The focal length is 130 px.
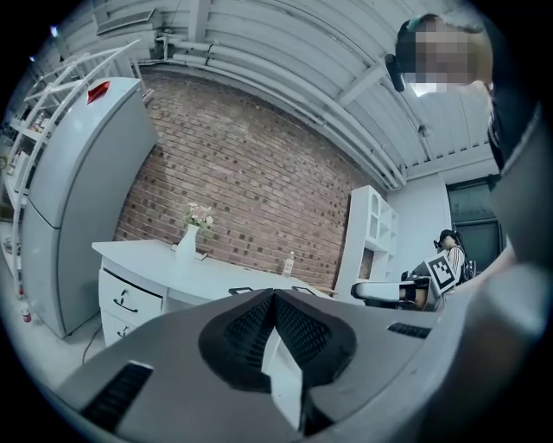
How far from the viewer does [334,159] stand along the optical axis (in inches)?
62.76

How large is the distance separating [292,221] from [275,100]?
1488 millimetres

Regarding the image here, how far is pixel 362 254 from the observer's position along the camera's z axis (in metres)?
1.18

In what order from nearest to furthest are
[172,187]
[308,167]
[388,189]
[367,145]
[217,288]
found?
[217,288]
[172,187]
[308,167]
[367,145]
[388,189]

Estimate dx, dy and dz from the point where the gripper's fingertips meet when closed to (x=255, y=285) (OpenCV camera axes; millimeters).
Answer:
(-118, 292, 526)

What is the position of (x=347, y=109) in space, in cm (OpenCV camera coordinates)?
(99.6, -154.5, 135.9)

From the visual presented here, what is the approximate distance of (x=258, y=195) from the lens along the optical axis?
3.693 feet

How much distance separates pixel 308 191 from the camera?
1.35m

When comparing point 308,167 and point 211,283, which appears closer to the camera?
point 211,283

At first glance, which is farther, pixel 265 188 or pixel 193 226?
pixel 265 188

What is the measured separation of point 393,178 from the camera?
1776mm

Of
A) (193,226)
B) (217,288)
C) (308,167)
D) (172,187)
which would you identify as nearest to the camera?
(217,288)

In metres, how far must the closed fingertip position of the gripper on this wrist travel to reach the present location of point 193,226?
0.67

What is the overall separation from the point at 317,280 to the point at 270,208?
91.6 centimetres

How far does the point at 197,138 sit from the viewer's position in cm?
94.0

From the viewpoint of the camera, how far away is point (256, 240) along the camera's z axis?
3.550 ft

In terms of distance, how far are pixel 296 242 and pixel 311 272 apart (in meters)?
0.38

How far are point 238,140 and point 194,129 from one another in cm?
42.8

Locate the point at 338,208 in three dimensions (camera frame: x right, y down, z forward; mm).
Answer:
(762, -137, 1515)

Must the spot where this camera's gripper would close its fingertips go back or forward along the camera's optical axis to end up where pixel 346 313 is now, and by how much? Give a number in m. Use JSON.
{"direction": "back", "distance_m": 0.053}

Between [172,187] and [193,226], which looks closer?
[193,226]

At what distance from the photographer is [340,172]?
1604 millimetres

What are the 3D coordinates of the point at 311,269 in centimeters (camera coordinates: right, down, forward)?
(36.4, 51.4, 128.0)

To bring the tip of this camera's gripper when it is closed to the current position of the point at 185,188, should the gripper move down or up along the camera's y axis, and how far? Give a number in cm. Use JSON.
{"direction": "up", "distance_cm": 30.3}

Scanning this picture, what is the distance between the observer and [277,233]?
116.6 cm

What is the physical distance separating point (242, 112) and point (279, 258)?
1.53 meters

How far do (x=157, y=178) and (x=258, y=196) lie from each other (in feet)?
2.82
